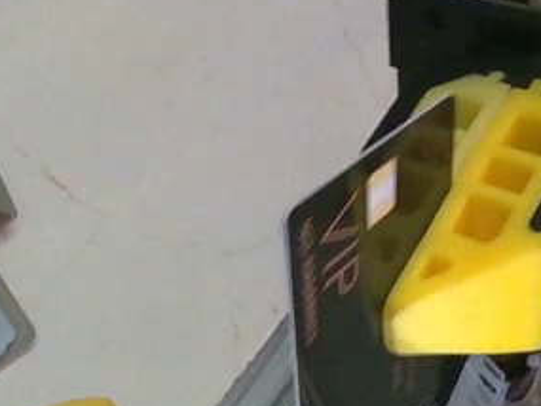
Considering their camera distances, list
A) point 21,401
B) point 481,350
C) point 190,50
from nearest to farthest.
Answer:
point 481,350 < point 21,401 < point 190,50

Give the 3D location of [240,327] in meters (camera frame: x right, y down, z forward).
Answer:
(-0.013, 0.059, 0.365)

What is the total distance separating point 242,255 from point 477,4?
0.21m

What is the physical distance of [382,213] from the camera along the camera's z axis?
0.14m

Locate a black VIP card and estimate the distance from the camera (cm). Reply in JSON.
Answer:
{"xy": [346, 367], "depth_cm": 14.6}

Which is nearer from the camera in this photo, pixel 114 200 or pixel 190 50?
pixel 114 200

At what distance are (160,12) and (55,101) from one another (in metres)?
0.08

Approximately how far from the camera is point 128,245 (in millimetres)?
340

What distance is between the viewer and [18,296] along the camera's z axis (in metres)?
0.30

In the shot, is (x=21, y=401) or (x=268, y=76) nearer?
(x=21, y=401)

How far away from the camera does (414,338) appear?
0.15 meters

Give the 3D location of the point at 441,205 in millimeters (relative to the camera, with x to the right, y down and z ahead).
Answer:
(37, 1, 158)

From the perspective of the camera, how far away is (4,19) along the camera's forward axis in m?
0.33

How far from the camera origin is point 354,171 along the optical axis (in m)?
0.13

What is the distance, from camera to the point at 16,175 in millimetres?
317

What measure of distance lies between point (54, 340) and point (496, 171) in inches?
8.15

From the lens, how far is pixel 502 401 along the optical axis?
0.48m

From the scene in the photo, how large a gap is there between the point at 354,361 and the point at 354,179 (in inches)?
1.59
